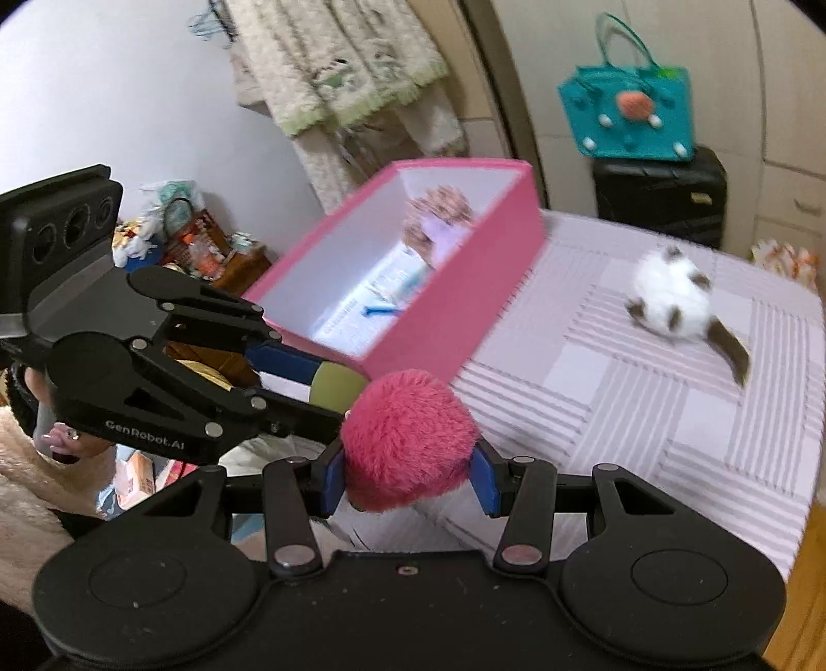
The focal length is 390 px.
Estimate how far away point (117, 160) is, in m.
0.92
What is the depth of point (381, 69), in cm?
85.2
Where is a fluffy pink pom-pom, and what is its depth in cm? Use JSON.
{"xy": [411, 447], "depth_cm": 13.4}
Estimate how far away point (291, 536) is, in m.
0.07
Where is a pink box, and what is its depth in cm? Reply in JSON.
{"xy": [455, 310], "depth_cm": 31.2}
